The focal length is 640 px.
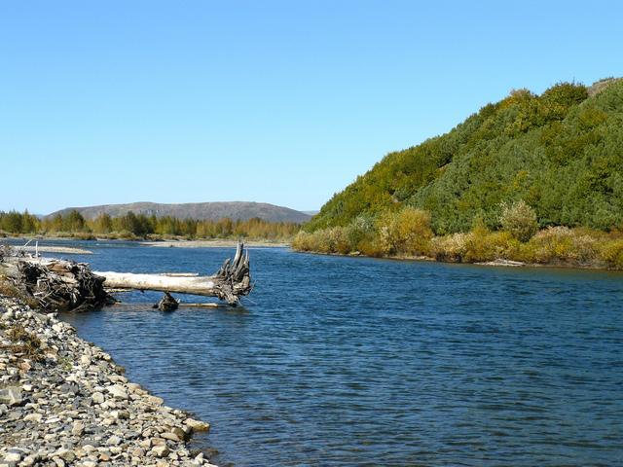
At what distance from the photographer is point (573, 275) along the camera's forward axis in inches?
2333

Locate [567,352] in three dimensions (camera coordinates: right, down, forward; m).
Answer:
(9.08, 4.24, 22.70)

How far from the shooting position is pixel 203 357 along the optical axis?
20781mm

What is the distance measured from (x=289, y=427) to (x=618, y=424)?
7337mm

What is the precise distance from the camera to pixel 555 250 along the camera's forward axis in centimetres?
7450

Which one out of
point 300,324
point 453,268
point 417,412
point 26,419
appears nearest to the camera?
point 26,419

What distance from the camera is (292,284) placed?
167ft

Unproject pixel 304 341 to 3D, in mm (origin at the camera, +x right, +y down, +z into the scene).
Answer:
(-282, 4155, 24688)

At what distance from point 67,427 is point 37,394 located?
81.4 inches

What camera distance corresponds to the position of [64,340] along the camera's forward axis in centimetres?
1912

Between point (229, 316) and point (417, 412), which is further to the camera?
point (229, 316)

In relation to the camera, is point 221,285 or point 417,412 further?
point 221,285

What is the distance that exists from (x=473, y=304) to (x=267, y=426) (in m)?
25.6

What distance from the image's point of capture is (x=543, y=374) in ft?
63.5

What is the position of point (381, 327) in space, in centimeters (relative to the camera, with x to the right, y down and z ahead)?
(310, 418, 2845)

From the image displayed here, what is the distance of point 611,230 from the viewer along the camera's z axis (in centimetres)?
7494

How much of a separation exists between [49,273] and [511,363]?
65.0ft

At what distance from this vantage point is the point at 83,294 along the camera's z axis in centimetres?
3022

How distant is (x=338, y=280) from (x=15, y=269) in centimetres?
3151

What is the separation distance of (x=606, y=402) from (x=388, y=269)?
2139 inches

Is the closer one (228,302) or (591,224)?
(228,302)

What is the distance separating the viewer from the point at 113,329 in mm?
25703

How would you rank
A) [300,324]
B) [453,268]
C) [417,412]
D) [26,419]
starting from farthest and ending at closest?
[453,268]
[300,324]
[417,412]
[26,419]
